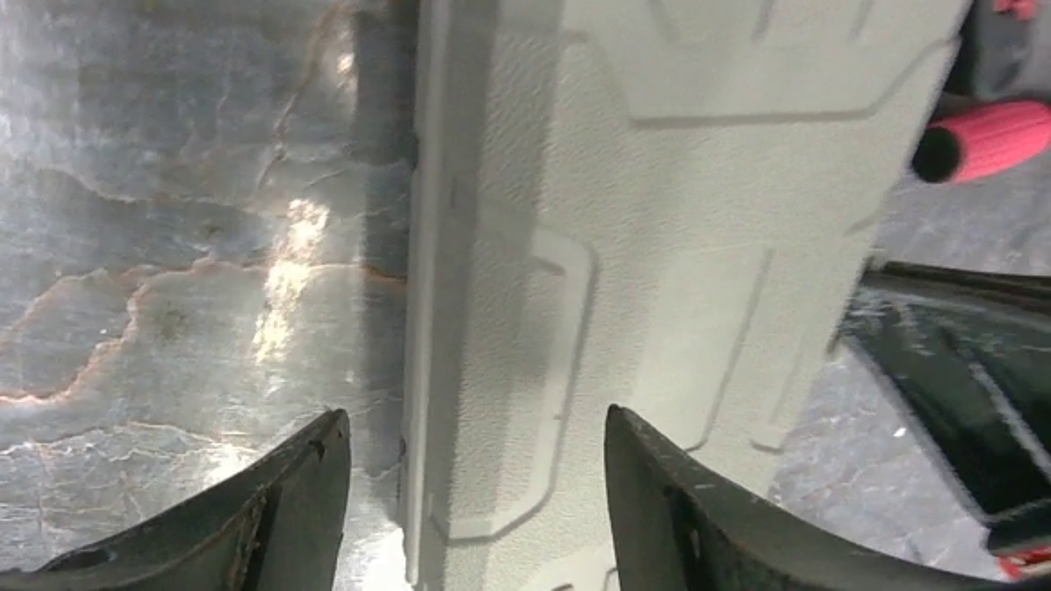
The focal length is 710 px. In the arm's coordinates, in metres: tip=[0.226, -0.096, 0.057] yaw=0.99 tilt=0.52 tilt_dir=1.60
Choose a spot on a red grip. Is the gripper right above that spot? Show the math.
Red grip: pixel (972, 145)
Where the gripper would land: (458, 405)
Offset right in the picture ≈ 0.189 m
Offset up in the picture ≈ 0.026 m
Picture right, in the arm's axes = (cos(yaw), sin(yaw)) = (cos(0.99), sin(0.99)) = (0.549, 0.836)
Picture up, in the arm's axes = (-sin(yaw), cos(yaw)) = (-0.836, 0.549)
Move = offset right × picture right + offset up × picture up = 0.189 × (0.549, 0.836) + 0.026 × (-0.836, 0.549) = (0.082, 0.172) m
Goal = tip + move = (0.226, -0.096) + (0.082, 0.172) = (0.308, 0.076) m
Distance to move = √(0.082² + 0.172²) = 0.191 m
Lined up (within 0.02 m)? 0.191 ≥ 0.02, so no
